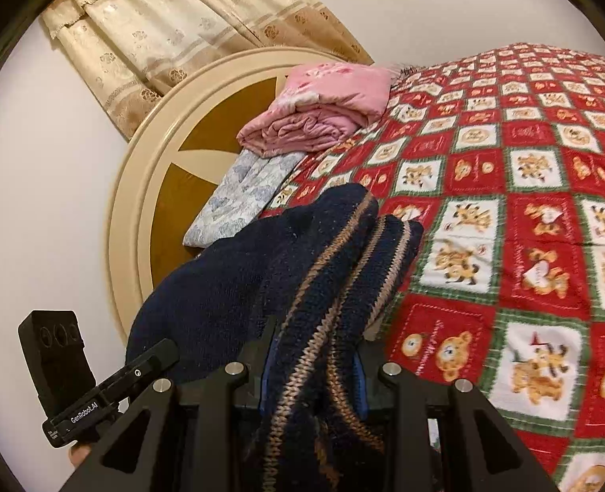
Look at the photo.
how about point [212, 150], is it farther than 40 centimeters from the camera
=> yes
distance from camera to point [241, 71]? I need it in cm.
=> 86.2 centimeters
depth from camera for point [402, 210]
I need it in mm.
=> 320 millimeters
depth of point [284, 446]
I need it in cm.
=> 5.8 centimeters
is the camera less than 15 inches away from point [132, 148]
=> no
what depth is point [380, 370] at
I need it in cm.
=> 7.2 centimeters
